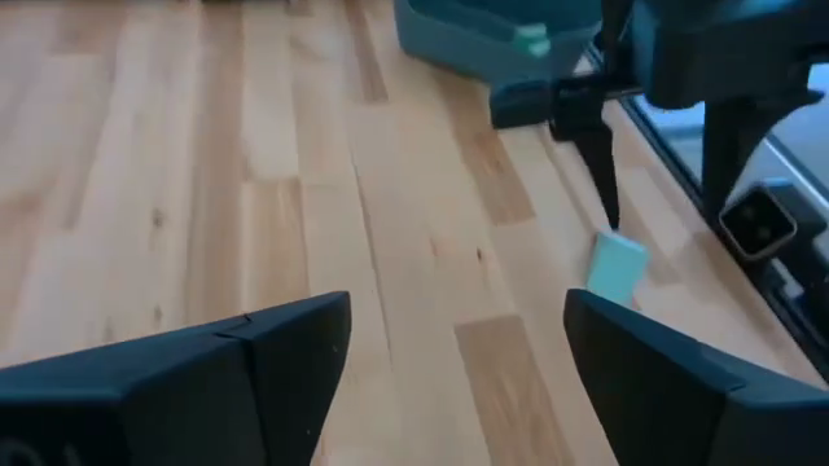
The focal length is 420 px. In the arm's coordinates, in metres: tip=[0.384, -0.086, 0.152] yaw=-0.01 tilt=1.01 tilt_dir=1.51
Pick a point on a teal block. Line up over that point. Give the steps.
Teal block: at (619, 254)
Where the gripper would land: (413, 442)
Offset right in the image ~ 0.138 m
Offset up in the image ~ 0.115 m
Image right, in the arm's axes = (cos(yaw), sin(yaw)) = (cos(-0.01), sin(-0.01)) = (1.000, -0.010)
Image up, in the arm's axes = (-sin(yaw), cos(yaw)) = (0.010, 1.000)
Move = offset right * image right + offset up * image up = 0.138 * (1.000, -0.010) + 0.115 * (0.010, 1.000) = (0.139, 0.114) m
Target = tip + move = (0.384, -0.086) + (0.139, 0.114) = (0.523, 0.028) m
Length of the move = sqrt(0.139**2 + 0.114**2) = 0.180 m
Lined up to begin with (within 0.02 m)? 0.180 >= 0.02, so no
